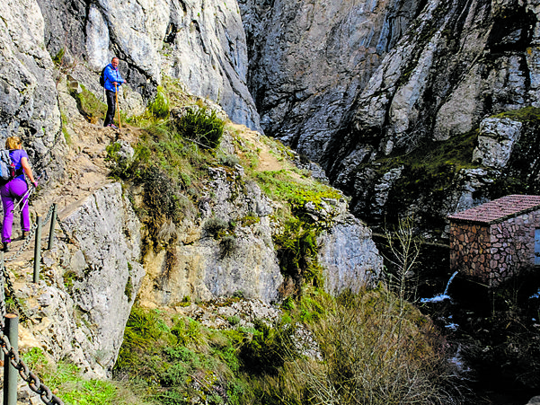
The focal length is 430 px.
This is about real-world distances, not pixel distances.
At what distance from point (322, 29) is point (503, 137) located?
14858mm

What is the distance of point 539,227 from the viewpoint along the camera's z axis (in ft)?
50.5

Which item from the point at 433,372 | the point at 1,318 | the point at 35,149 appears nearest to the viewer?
the point at 1,318

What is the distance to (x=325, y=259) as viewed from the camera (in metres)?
13.0

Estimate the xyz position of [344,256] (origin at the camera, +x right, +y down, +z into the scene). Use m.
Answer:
(2.26, 1.66, 13.52)

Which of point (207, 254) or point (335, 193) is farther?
point (335, 193)

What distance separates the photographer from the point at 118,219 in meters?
8.09

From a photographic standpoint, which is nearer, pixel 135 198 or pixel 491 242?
pixel 135 198

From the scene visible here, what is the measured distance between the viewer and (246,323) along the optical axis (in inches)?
410

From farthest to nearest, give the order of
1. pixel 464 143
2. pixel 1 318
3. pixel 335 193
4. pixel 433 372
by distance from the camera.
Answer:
pixel 464 143
pixel 335 193
pixel 433 372
pixel 1 318

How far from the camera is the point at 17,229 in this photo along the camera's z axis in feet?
21.3

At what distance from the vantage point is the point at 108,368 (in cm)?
675

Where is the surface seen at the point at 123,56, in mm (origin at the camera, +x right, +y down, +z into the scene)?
(-4367, -4363, 12224)

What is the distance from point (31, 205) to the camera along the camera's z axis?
6841 mm

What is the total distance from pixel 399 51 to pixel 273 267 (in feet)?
63.9

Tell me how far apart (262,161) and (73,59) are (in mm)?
7453

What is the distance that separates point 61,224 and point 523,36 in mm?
22958

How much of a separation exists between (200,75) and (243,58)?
7.68 meters

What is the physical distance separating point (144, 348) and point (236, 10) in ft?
72.0

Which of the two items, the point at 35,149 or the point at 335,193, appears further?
the point at 335,193

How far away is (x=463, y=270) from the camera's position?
1660cm

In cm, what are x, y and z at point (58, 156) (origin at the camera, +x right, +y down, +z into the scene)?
(-400, -87, 768)

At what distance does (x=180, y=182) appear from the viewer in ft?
33.4
